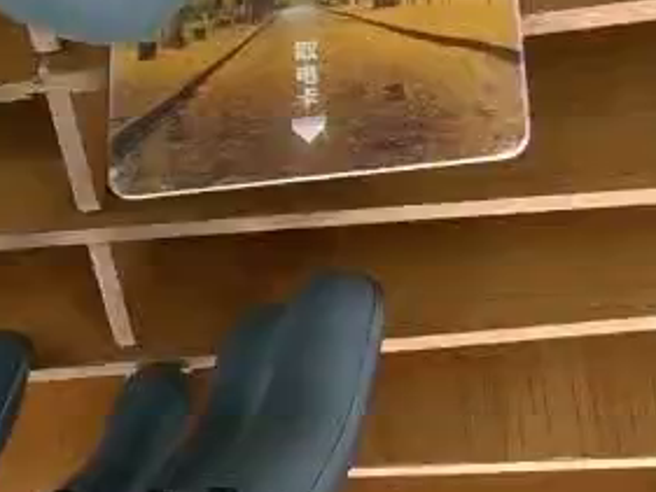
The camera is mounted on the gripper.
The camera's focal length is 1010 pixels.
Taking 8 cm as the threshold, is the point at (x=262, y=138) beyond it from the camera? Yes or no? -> yes
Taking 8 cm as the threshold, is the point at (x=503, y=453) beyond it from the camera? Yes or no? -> yes
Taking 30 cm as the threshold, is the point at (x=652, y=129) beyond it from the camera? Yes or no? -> no
